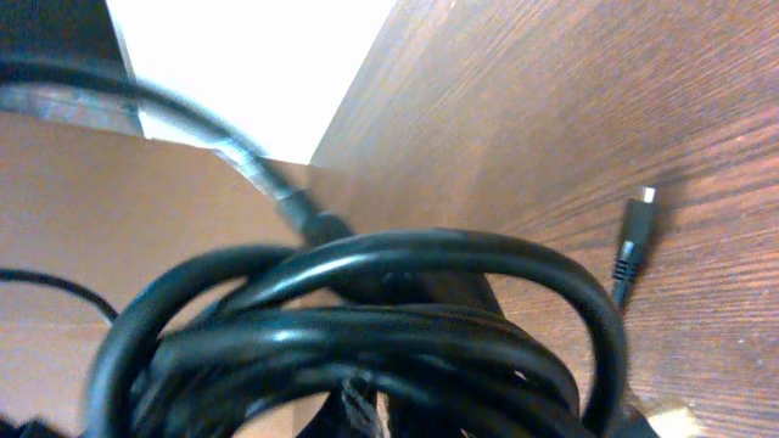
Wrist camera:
the black USB plug at pixel (639, 208) left/right of gripper ... right
the black USB plug at pixel (639, 208) forward separation from fingertips along the gripper's axis ... 4.0 in
